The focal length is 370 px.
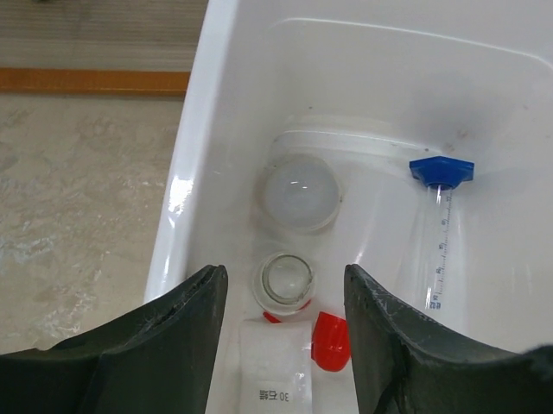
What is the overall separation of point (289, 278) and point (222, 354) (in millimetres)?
75

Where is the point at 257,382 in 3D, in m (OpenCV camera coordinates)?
(-0.013, 0.131, 0.276)

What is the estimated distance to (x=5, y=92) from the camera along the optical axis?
343 mm

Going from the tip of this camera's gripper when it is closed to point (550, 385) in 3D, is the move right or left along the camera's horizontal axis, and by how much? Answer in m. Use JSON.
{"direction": "right", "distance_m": 0.021}

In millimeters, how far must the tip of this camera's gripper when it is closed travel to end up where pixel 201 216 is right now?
40

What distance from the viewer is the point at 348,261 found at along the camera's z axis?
297 mm

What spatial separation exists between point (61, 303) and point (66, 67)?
212mm

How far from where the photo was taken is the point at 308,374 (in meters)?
0.276

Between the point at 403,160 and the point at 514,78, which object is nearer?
the point at 514,78

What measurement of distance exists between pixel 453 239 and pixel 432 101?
0.126m

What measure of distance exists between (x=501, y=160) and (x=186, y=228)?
0.257 meters

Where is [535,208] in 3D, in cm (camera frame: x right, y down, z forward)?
(17.7, 0.1, 24.0)

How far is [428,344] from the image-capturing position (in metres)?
0.070

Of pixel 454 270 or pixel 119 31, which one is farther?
pixel 119 31

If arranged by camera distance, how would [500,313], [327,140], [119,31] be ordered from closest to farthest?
1. [500,313]
2. [327,140]
3. [119,31]

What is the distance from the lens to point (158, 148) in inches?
13.33

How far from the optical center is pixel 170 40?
0.367m

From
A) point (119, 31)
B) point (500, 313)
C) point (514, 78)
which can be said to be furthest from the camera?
point (119, 31)

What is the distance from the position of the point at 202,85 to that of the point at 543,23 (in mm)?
199

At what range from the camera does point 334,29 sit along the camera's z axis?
230 mm

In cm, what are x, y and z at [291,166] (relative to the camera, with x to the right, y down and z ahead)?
(1.4, -3.6, 33.1)

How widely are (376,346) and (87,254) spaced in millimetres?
287

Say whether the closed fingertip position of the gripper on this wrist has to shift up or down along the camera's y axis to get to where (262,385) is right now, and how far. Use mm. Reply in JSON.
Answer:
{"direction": "down", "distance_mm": 108}

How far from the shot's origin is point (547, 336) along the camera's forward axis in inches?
8.33

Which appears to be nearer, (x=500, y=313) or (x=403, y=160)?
(x=500, y=313)

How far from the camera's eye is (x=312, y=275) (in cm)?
29.5

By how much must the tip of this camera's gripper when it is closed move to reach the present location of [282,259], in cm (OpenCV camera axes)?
(0.3, 1.7, 15.4)
